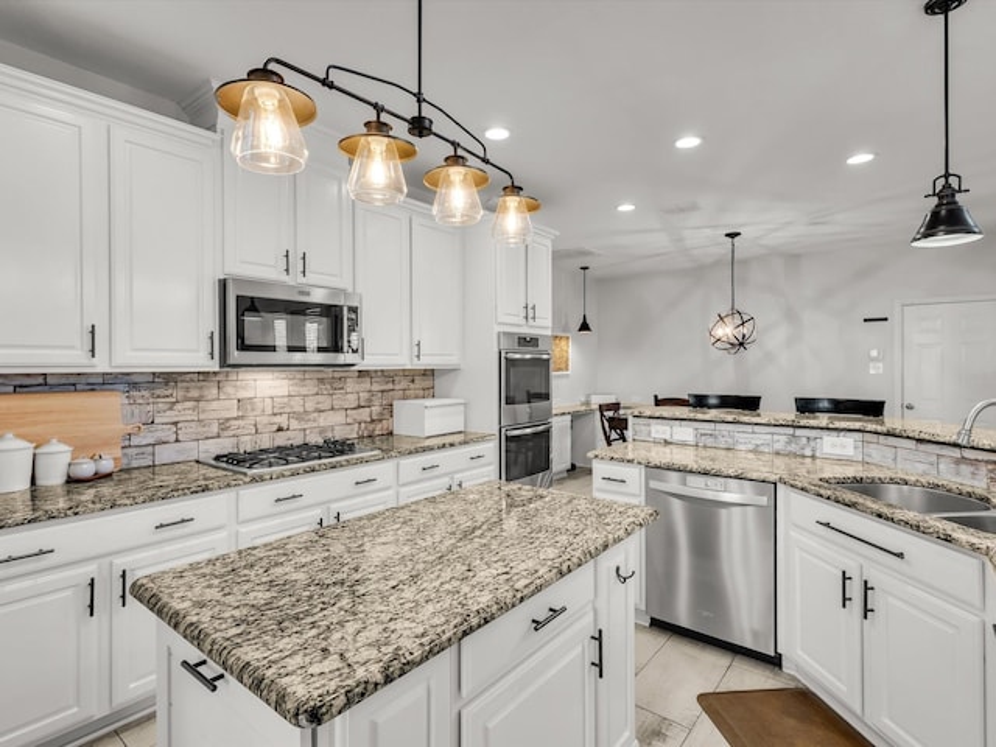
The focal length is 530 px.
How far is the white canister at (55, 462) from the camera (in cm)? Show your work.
Edges: (53, 438), (53, 486)
Physical span: about 19.4 cm
Span in pixels = 486 - 438 = 48 px
Depth = focal length * physical span / span in pixels = 530 * 19.4 / 48 = 214.2 cm
